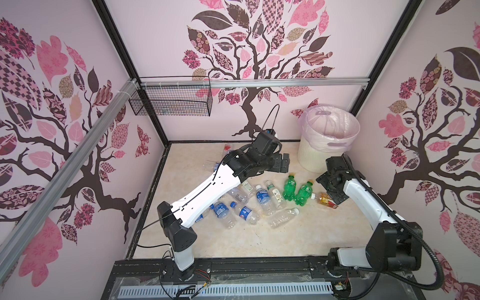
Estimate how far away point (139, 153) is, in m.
0.972
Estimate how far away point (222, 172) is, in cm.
47.4
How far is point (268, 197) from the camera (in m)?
0.923
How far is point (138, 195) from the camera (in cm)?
95.9
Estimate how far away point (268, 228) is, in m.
0.866
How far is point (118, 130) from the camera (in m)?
0.811
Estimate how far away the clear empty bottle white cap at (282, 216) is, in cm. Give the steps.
Real span: about 17.4 cm
Opposite edges: (267, 225), (297, 208)
Span in the image = sqrt((297 - 267)^2 + (225 - 208)^2) = 34 px
Focal length: about 180 px
Depth = focal length * real span / span in the image = 180 * 17.4 / 34 = 92.1 cm
